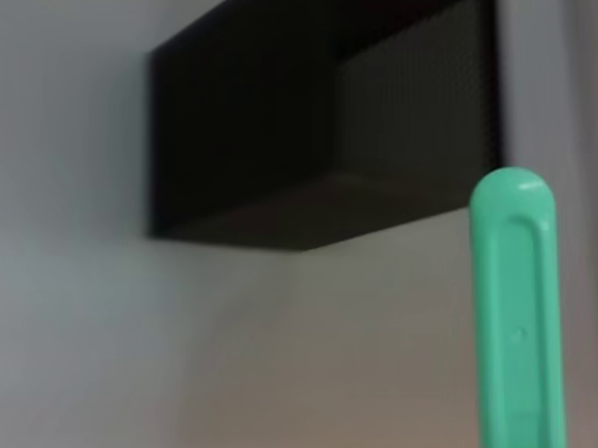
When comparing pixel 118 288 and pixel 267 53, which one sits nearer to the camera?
pixel 267 53

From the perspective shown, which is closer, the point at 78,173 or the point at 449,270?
the point at 78,173

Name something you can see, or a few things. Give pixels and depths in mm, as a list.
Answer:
- pen holder [326,102]: 268 mm

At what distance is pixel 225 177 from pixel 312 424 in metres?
0.11

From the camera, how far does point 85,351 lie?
32.1 cm

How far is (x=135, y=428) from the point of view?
32.7 cm

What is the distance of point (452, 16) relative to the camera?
316 mm

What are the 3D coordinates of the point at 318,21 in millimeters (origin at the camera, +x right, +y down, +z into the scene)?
(6, -57, 272)

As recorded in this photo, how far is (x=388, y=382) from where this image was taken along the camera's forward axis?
15.54 inches

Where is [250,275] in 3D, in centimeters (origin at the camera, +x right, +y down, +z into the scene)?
(-1.8, 2.0, 36.5)

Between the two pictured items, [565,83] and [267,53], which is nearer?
[267,53]

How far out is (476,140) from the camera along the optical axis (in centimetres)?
30.3

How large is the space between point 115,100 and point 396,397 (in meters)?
0.17

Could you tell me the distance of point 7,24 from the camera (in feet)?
1.07

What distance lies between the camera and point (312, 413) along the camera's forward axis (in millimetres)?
370

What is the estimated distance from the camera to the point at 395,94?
31.0 centimetres

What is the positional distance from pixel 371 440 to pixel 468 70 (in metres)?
0.16

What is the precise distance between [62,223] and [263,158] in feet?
0.26
